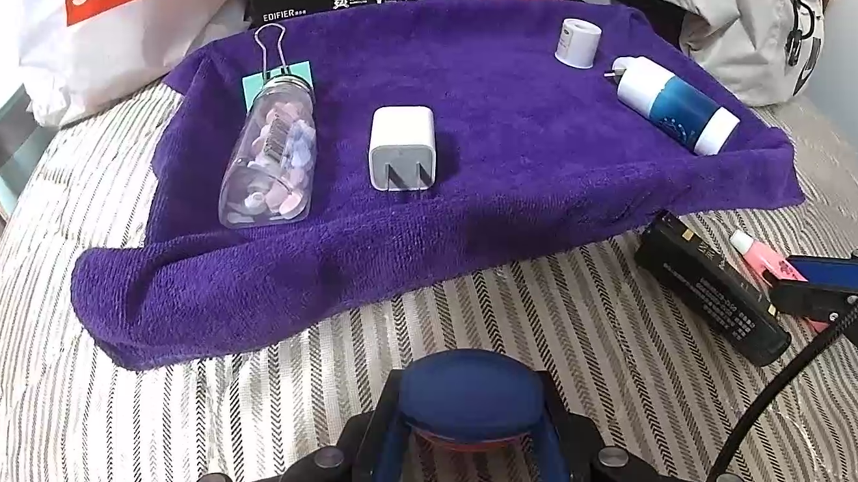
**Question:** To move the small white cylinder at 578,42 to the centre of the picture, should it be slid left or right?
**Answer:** Left.

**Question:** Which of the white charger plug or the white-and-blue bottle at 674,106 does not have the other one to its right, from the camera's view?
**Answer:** The white-and-blue bottle.

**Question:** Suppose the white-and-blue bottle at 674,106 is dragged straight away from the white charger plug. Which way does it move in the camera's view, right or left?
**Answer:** Right.

